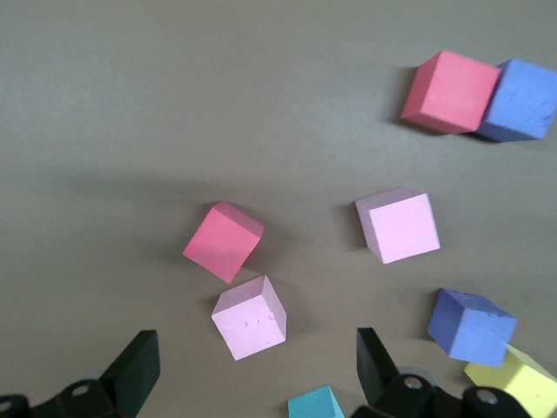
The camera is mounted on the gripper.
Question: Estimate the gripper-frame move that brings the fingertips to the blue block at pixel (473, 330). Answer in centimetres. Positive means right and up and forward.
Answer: (21.8, -9.0, 18.1)

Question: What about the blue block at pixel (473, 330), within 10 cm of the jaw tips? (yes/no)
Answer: no

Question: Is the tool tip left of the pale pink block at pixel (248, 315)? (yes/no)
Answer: no

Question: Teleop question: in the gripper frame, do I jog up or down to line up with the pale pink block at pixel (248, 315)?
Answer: down

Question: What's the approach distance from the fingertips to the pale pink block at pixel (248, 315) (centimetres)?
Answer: 18.8

